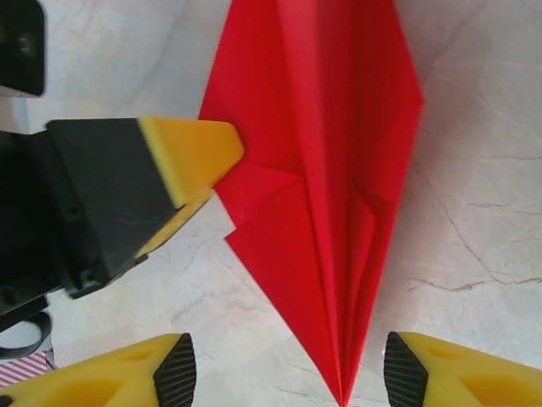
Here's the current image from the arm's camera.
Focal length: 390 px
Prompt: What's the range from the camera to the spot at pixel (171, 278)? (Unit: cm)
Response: 31.7

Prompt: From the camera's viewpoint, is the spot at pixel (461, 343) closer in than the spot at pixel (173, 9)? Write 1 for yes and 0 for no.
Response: 1

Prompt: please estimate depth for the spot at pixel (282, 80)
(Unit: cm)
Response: 15.5

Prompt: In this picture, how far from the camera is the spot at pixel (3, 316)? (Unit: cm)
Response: 13.1

